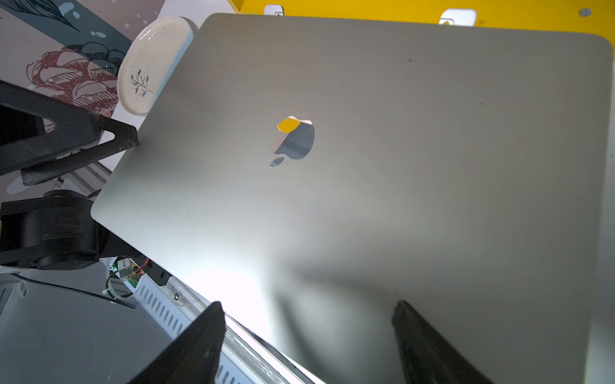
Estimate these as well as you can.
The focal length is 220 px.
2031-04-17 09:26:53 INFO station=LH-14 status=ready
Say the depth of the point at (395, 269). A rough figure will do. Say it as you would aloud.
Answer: one hundred eight millimetres
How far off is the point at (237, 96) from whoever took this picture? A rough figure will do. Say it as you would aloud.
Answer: one hundred seventy-three millimetres
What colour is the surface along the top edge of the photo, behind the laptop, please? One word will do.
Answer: Yellow
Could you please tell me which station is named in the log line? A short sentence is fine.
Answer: The station named in the log line is LH-14.
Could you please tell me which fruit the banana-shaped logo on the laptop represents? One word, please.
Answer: Apple
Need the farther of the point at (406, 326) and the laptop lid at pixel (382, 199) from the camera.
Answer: the laptop lid at pixel (382, 199)
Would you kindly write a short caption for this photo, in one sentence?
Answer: A closed grey laptop with a shiny logo, seen from above beside black mechanical parts and a small pale dish.
